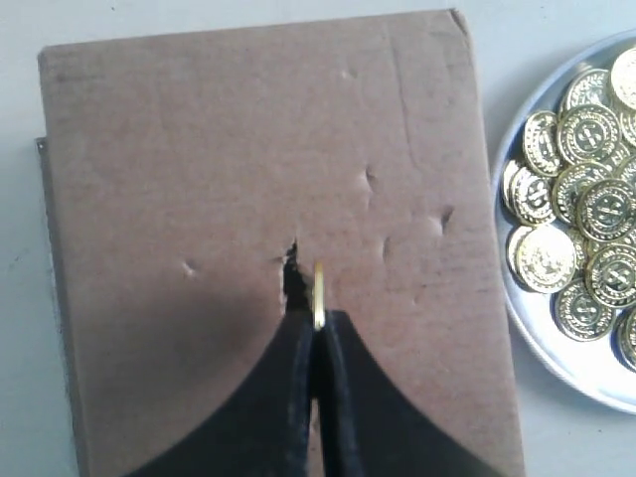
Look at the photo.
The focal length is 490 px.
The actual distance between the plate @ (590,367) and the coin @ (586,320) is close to 25 millimetres.
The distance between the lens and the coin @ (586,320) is 263 millimetres.
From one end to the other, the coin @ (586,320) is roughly 33 millimetres.
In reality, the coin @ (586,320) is 24 millimetres wide.
